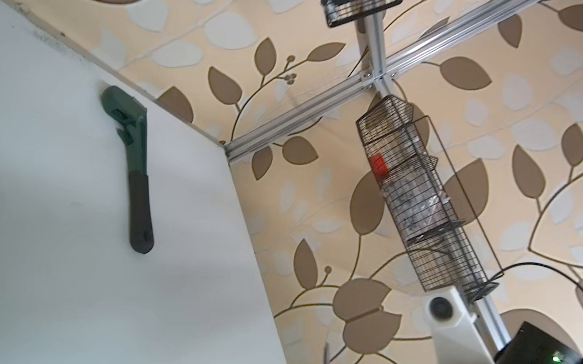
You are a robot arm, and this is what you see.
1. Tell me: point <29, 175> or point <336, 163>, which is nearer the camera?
point <29, 175>
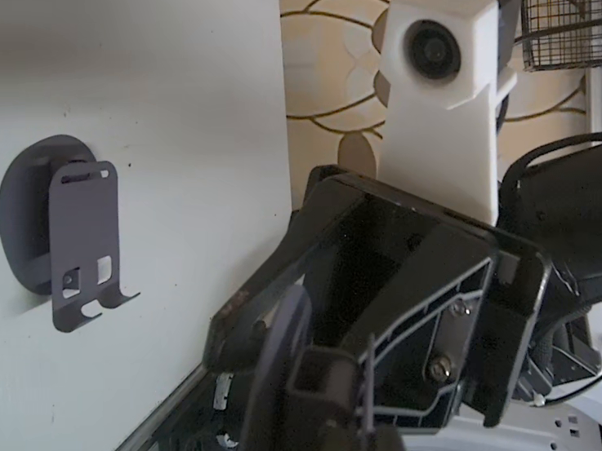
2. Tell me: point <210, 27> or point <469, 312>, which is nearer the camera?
point <469, 312>
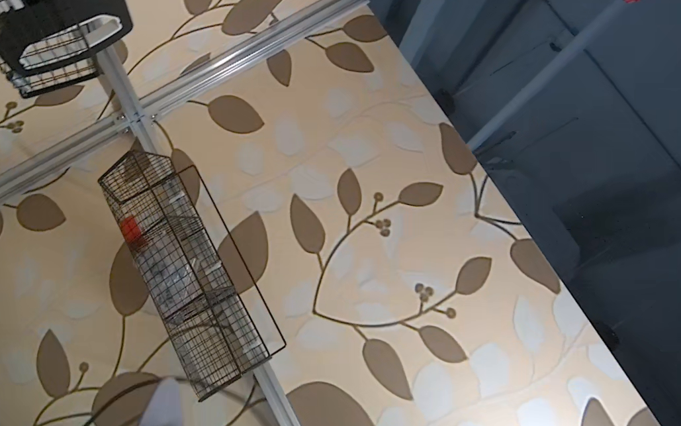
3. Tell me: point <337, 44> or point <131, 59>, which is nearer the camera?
point <131, 59>
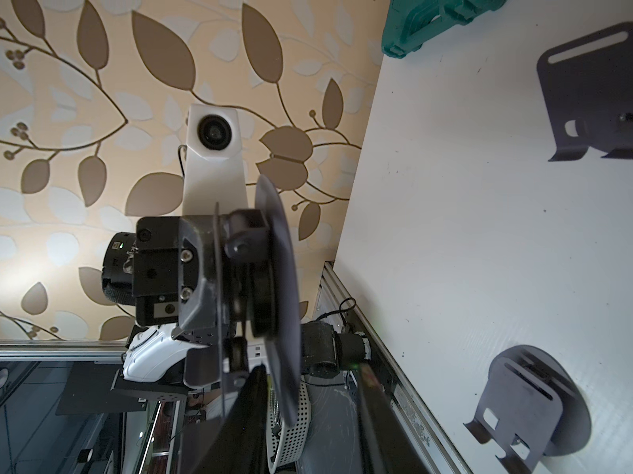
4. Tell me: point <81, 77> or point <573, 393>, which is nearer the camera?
point <573, 393>
